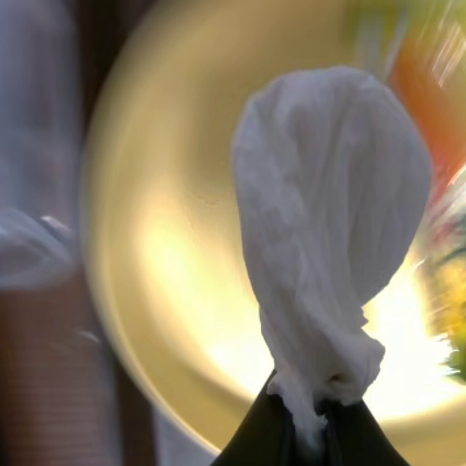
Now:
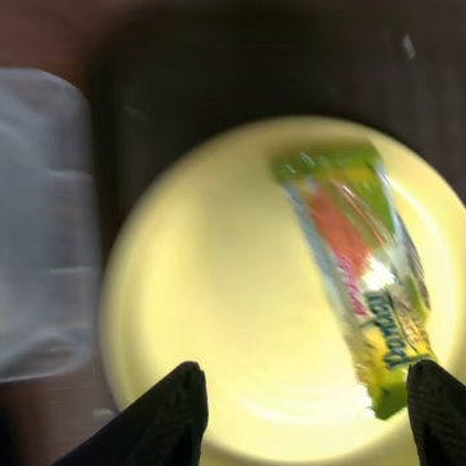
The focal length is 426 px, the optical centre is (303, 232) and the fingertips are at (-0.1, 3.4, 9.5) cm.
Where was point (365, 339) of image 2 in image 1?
[447, 277]
